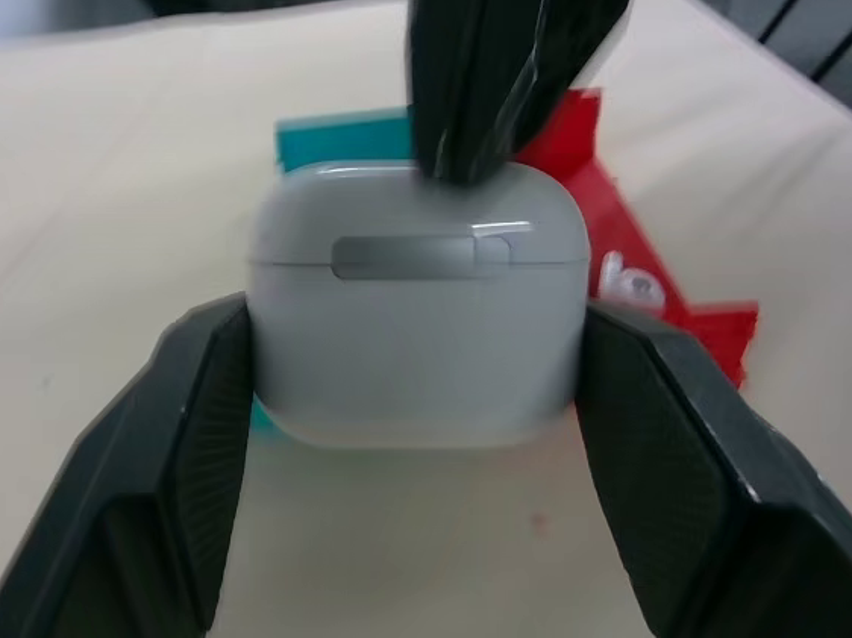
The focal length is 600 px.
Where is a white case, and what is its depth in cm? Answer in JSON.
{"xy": [419, 305], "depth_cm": 8.6}
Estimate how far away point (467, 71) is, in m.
0.082
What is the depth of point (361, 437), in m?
0.089
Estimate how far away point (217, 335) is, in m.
0.081
